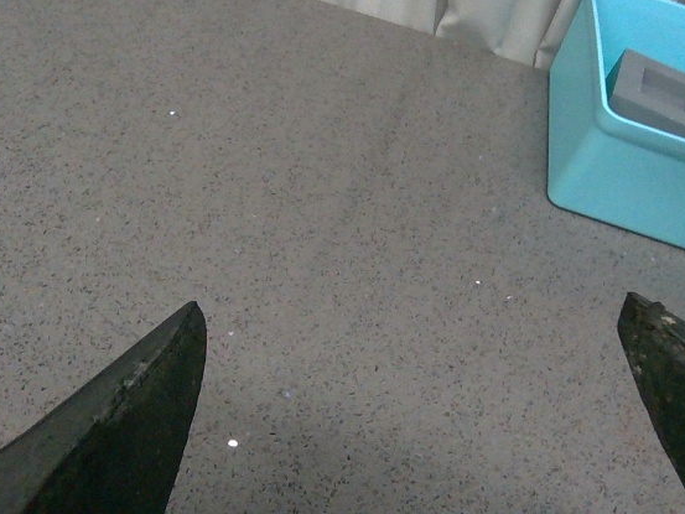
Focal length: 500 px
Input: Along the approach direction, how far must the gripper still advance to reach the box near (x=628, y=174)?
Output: 26.2 cm.
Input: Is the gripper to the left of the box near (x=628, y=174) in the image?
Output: Yes.
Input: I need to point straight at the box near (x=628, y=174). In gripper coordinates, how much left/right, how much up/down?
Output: Right by 19.4 cm; down by 8.6 cm.
